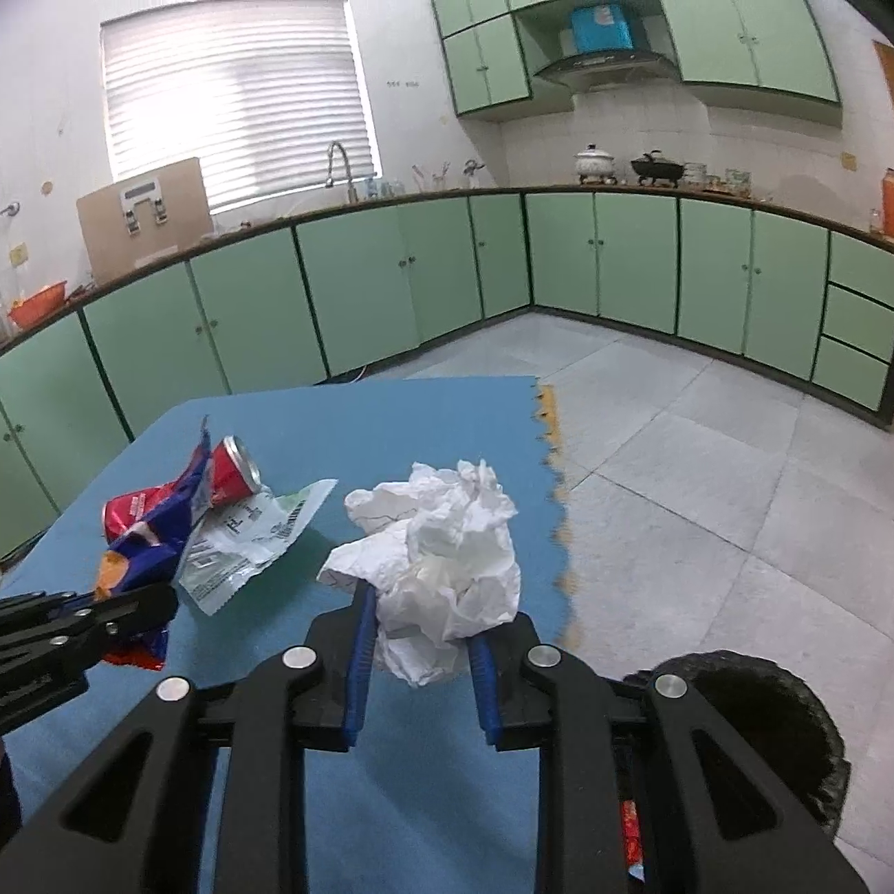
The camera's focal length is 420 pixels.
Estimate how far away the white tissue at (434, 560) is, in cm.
10.7
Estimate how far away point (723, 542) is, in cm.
80.7
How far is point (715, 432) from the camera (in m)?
1.148
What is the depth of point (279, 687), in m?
0.067
